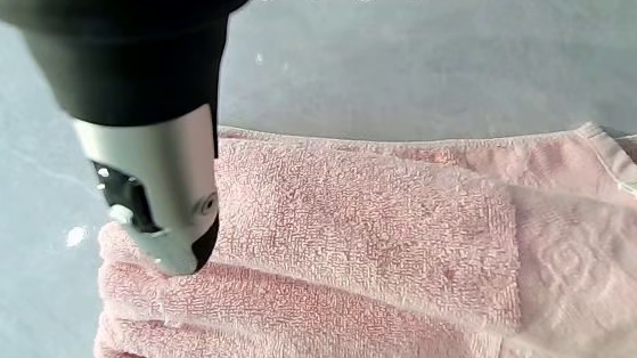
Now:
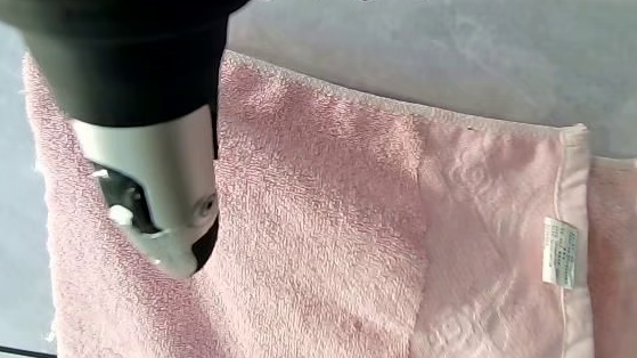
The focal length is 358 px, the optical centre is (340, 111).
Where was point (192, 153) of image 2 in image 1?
on the gripper
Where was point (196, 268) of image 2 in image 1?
on the gripper
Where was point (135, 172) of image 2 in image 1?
on the gripper
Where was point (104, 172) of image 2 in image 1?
on the gripper
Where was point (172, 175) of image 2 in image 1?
on the gripper
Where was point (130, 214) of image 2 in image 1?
on the gripper
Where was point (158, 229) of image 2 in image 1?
on the gripper
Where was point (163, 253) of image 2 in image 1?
on the gripper
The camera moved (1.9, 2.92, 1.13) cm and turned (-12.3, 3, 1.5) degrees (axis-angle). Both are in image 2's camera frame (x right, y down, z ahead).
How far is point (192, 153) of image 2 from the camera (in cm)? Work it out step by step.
In image 1: it moves with the camera, so can't triangulate
Depth by eye ~ 6.7 cm
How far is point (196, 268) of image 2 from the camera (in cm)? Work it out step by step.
In image 1: it moves with the camera, so can't triangulate
Depth by eye ~ 8.7 cm
